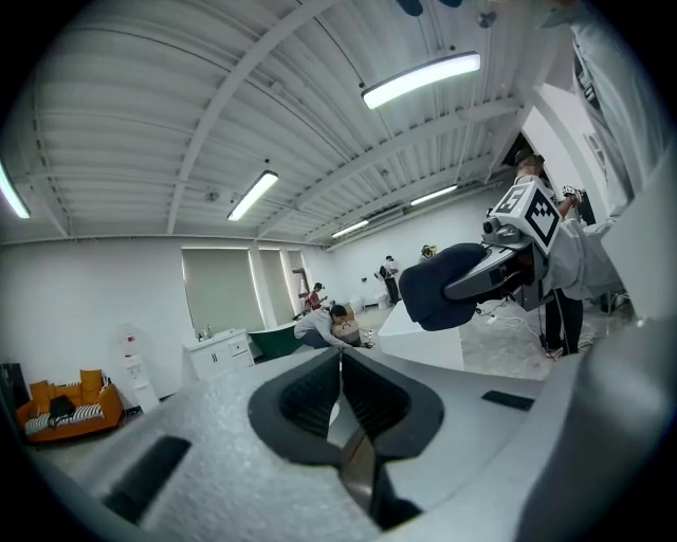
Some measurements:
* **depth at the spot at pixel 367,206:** 371.9 centimetres.
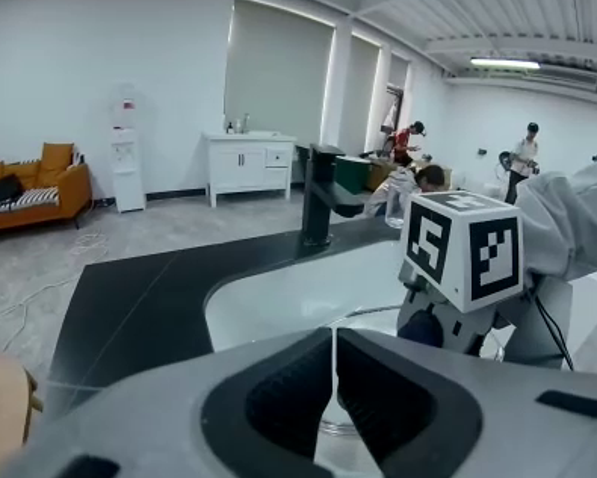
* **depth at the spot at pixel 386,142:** 365.9 centimetres.
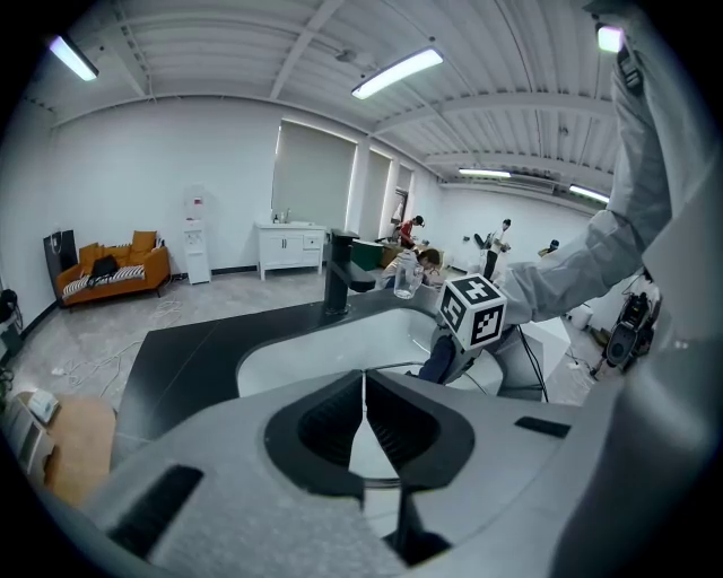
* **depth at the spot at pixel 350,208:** 320.6 centimetres.
